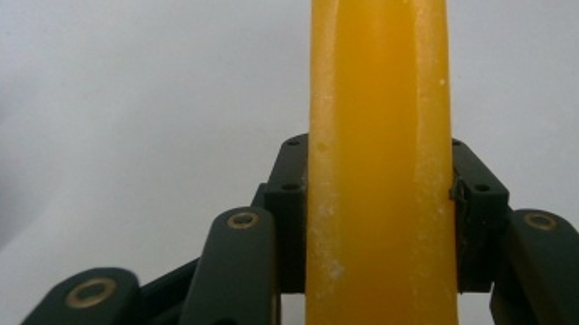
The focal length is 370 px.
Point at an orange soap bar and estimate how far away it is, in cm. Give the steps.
Position in the image: (380, 291)
Opposite edges: (308, 172), (451, 172)
Size in pixels = 451 − 308 = 143 px
True size ≈ 3.3 cm
Distance = focal length × true size / size in pixels = 370 × 3.3 / 143 = 8.5 cm
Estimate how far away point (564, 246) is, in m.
0.068
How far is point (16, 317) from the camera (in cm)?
16.0
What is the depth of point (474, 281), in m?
0.087
